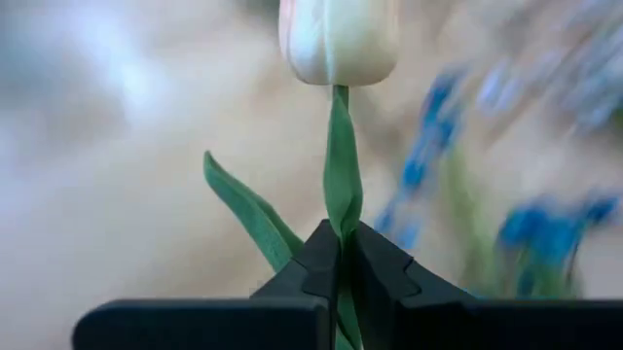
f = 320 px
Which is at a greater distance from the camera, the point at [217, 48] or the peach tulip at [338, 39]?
Looks like the point at [217, 48].
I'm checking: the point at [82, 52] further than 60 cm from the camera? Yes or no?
No.
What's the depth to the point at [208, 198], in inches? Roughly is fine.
Depth: 8 in.
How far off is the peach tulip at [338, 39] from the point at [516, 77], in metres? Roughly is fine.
It's about 0.30 m.
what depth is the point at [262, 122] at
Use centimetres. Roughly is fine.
That's 25 cm.
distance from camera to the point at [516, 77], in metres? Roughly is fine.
Depth: 0.31 m.
